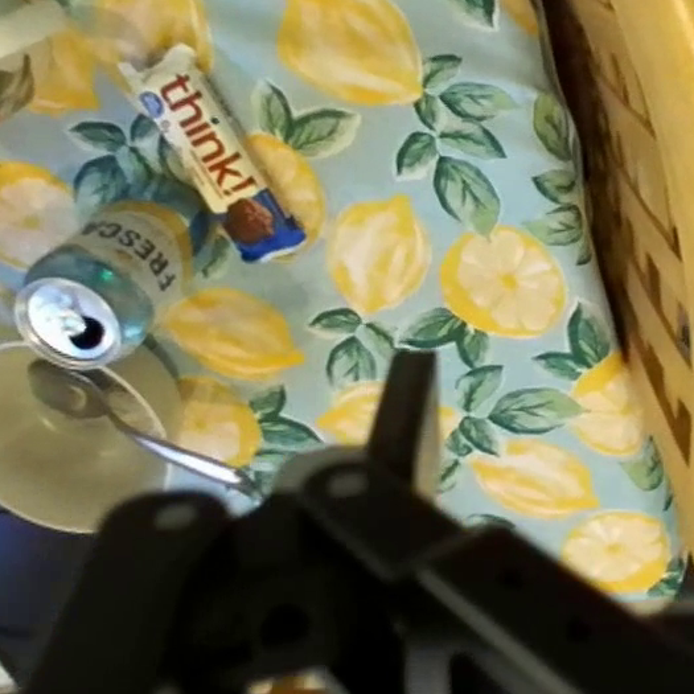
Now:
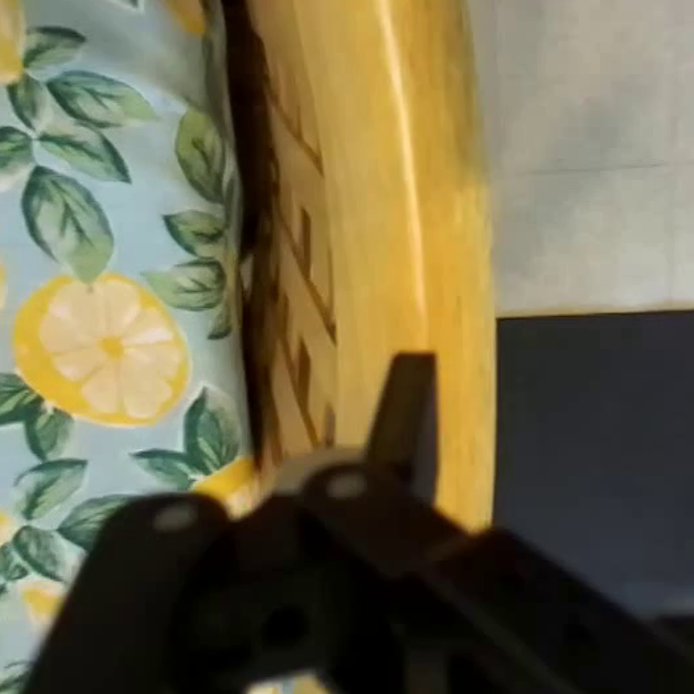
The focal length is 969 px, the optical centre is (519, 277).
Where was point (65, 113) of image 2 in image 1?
[454, 114]
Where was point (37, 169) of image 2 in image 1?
[441, 159]
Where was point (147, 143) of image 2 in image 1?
[513, 125]
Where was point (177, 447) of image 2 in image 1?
[565, 349]
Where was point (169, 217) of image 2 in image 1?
[537, 178]
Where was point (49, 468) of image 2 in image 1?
[477, 373]
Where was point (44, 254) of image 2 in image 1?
[453, 219]
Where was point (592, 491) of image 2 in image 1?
out of view
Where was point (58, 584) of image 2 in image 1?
[497, 458]
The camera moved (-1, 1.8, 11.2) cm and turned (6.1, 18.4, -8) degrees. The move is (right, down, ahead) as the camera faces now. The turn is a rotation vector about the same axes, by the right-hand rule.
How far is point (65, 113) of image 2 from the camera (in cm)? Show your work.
Same point in image 1: (454, 114)
Lens distortion: small
Corrected for the turn = (454, 114) rotated by (-6.1, -18.4, 8) degrees = (145, 181)
Parallax in x = 145 - 65 = 80 px
Pixels from centre = 145 - 519 = -374 px
Depth = (focal length × move right - pixels from centre × move ahead) / parallax = (969 × (-1) - (-374) × 11.2) / 80 = (-969 - (-4188.8)) / 80 = 3219.8 / 80 = 40.2 cm
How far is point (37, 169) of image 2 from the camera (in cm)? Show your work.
Same point in image 1: (441, 159)
Lens distortion: small
Corrected for the turn = (441, 159) rotated by (-6.1, -18.4, 8) degrees = (122, 225)
Parallax in x = 122 - 37 = 85 px
Pixels from centre = 122 - 519 = -397 px
Depth = (focal length × move right - pixels from centre × move ahead) / parallax = (969 × (-1) - (-397) × 11.2) / 85 = (-969 - (-4446.4)) / 85 = 3477.4 / 85 = 40.9 cm
